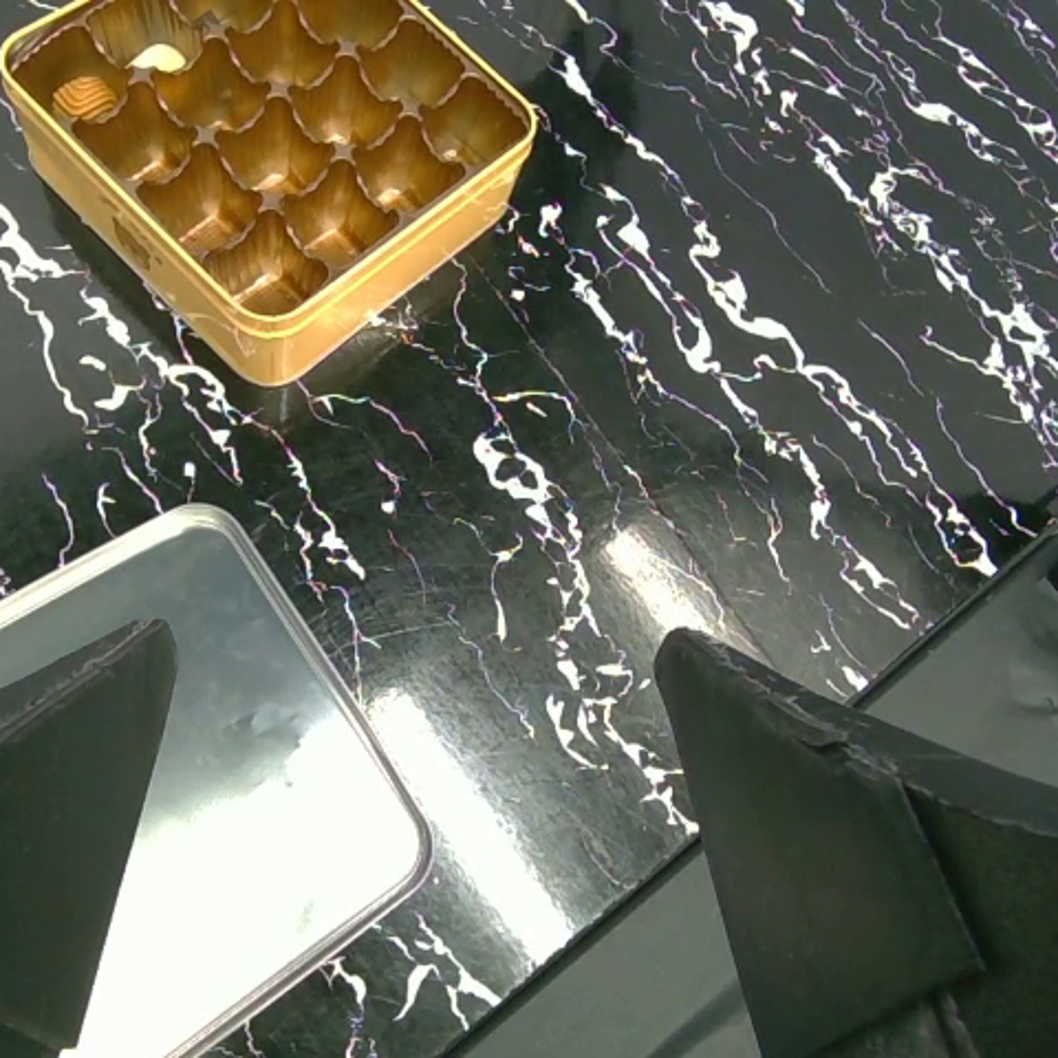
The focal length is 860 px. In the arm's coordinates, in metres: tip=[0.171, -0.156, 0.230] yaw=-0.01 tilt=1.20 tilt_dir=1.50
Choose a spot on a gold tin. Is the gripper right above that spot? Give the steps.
Gold tin: at (285, 159)
Going straight down, the gripper lands at: (329, 752)
Offset right in the image ~ -0.038 m
Offset up in the image ~ 0.268 m
Image right, in the arm's axes = (cos(yaw), sin(yaw)) = (cos(-0.01), sin(-0.01)) = (1.000, -0.010)
Image up, in the arm's axes = (-sin(yaw), cos(yaw)) = (0.010, 1.000)
Move = offset right * image right + offset up * image up = -0.038 * (1.000, -0.010) + 0.268 * (0.010, 1.000) = (-0.035, 0.268) m
Target = tip + move = (0.171, -0.156) + (-0.035, 0.268) = (0.136, 0.112) m
Distance to move = sqrt((-0.035)**2 + 0.268**2) = 0.270 m
Lined up (within 0.02 m)? 0.270 >= 0.02, so no
